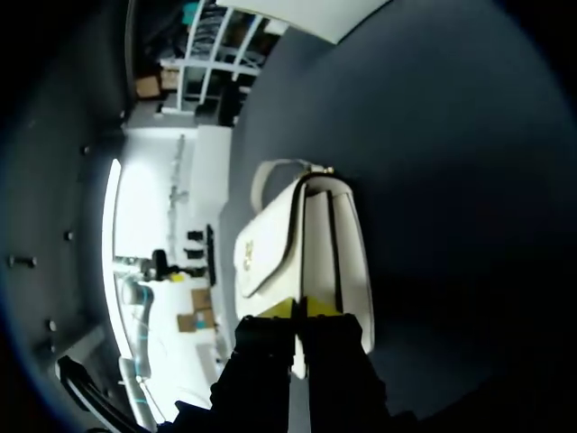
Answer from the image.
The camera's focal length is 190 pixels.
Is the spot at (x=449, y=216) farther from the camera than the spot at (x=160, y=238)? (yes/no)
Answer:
No.
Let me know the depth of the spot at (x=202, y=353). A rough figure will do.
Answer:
About 234 cm.
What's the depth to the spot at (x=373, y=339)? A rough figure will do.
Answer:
About 11 cm.
